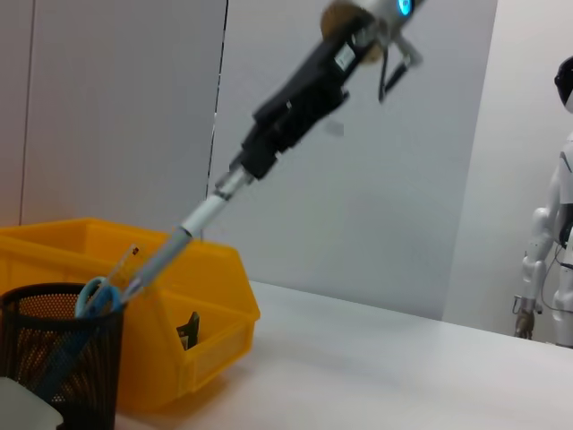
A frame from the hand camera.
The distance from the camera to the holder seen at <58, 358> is 13.9 inches.
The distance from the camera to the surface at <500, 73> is 91.4 inches.
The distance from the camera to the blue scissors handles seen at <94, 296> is 15.1 inches.
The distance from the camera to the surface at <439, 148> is 31.9 inches.
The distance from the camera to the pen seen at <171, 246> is 16.0 inches.
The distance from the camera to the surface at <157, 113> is 28.3 inches.
